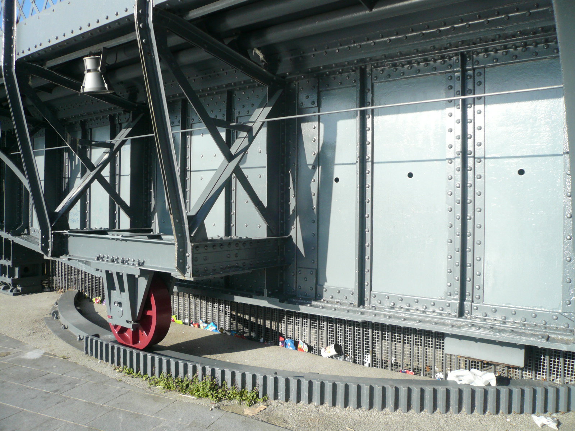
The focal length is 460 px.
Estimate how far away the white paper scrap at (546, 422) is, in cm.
341.2
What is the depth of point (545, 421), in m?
3.389
